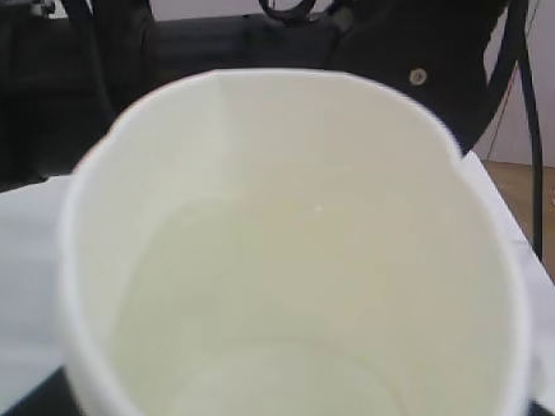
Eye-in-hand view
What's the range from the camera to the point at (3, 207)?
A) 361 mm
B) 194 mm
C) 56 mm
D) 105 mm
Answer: A
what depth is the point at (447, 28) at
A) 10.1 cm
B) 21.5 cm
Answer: B
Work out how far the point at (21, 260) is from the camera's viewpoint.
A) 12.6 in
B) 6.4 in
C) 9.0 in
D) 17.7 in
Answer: A
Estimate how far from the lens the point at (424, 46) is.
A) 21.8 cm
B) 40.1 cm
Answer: A
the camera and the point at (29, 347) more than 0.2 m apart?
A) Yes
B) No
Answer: A
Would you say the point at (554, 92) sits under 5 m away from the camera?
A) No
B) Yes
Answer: B
